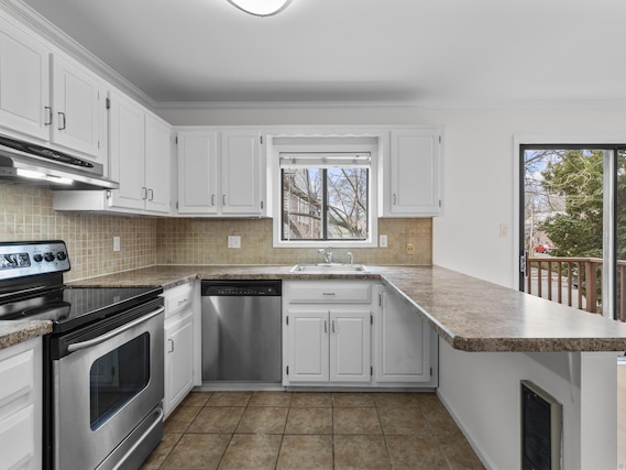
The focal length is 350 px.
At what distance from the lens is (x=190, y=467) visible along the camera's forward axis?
74.3 inches

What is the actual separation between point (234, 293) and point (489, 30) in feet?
8.03

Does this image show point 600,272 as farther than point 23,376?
Yes

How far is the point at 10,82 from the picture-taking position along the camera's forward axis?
1.49m

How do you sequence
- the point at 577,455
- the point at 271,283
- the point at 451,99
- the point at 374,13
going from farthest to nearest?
the point at 451,99, the point at 271,283, the point at 374,13, the point at 577,455

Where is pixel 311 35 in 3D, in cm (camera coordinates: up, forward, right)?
(124, 219, 0)

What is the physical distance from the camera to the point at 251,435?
7.09 ft

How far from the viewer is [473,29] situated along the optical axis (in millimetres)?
2116

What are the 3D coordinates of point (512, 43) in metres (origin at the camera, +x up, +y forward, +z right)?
(1.26, 2.27, 1.31)

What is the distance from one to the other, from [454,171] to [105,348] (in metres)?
3.03

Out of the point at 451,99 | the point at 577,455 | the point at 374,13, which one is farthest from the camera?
the point at 451,99

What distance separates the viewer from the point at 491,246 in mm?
3270

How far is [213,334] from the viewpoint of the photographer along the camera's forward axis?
270 cm

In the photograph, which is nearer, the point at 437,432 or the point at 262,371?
the point at 437,432

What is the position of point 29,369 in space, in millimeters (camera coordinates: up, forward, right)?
(-462, 1246, -974)

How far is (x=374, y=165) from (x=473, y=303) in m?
2.08

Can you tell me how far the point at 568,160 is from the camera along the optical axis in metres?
3.31

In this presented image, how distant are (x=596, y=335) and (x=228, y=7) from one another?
7.23ft

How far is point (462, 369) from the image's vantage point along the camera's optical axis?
84.2 inches

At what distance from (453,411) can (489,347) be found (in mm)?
1590

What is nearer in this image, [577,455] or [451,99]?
[577,455]

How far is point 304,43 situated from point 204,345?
2.25 meters

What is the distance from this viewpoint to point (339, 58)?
8.15 feet
